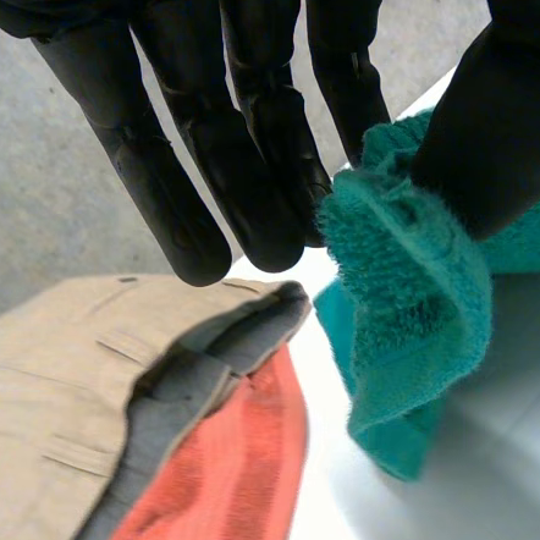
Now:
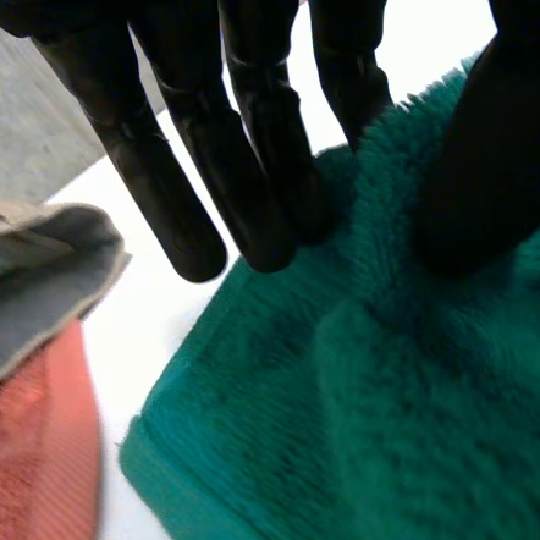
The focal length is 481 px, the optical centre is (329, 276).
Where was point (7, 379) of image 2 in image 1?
[257, 371]
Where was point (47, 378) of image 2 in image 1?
[274, 372]
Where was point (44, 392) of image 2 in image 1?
[274, 379]
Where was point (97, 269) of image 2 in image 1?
[294, 313]
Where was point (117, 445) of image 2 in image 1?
[311, 406]
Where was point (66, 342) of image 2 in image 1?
[281, 354]
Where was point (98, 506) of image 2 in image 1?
[305, 429]
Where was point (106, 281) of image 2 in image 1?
[299, 320]
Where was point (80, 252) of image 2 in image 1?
[282, 301]
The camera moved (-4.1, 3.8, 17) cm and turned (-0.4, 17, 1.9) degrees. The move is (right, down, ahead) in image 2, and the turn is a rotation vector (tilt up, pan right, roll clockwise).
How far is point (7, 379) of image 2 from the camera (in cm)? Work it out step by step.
Same point in image 1: (257, 371)
Lens distortion: small
Corrected for the turn = (257, 371) rotated by (0.4, -17, -1.9) degrees = (103, 381)
Parallax in x = 103 − 7 = 96 px
Pixels from centre = 103 − 329 = -226 px
Depth = (focal length × move right − pixels from centre × move ahead) / parallax = (481 × (-4.1) − (-226) × 17) / 96 = (-1972.1 − (-3842)) / 96 = 1869.9 / 96 = 19.5 cm
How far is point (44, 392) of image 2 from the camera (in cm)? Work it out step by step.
Same point in image 1: (274, 379)
Lens distortion: small
Corrected for the turn = (274, 379) rotated by (0.4, -17, -1.9) degrees = (124, 388)
Parallax in x = 124 − 44 = 80 px
Pixels from centre = 124 − 329 = -205 px
Depth = (focal length × move right − pixels from centre × move ahead) / parallax = (481 × (-4.1) − (-205) × 17) / 80 = (-1972.1 − (-3485)) / 80 = 1512.9 / 80 = 18.9 cm
